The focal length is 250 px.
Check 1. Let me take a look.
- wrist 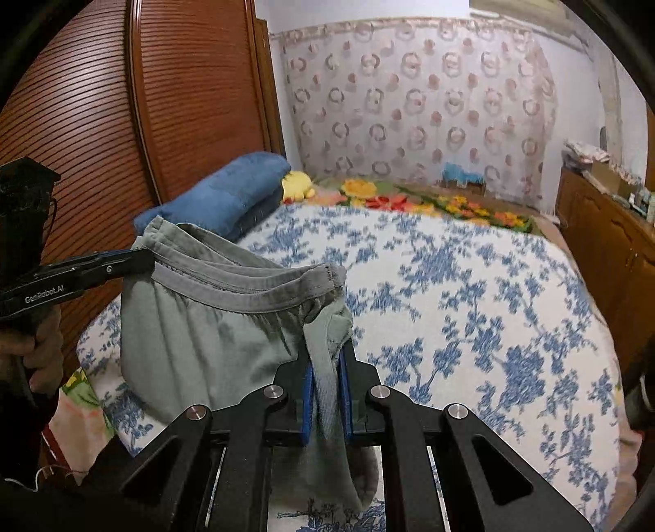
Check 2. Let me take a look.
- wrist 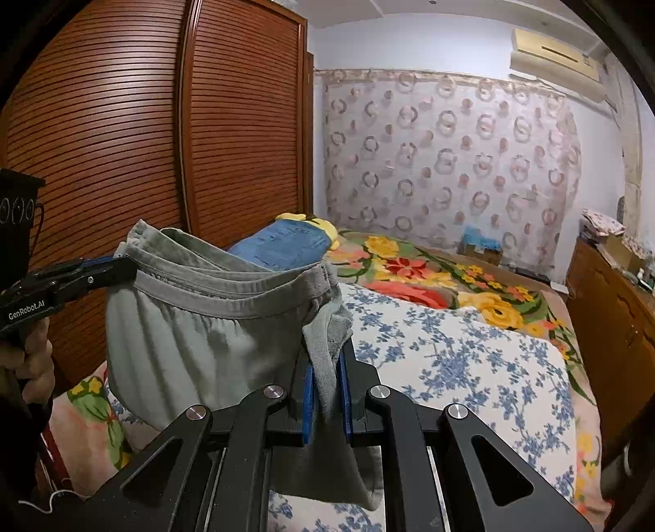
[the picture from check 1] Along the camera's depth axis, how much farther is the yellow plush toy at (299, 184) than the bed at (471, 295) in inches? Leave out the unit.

36.6

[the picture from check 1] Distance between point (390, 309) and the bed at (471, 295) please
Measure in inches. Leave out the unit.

3.7

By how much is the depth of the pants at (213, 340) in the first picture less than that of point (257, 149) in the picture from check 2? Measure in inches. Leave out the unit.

33.4

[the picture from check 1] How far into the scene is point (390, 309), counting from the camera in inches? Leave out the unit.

9.5

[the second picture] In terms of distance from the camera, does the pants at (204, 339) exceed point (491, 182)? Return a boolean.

false

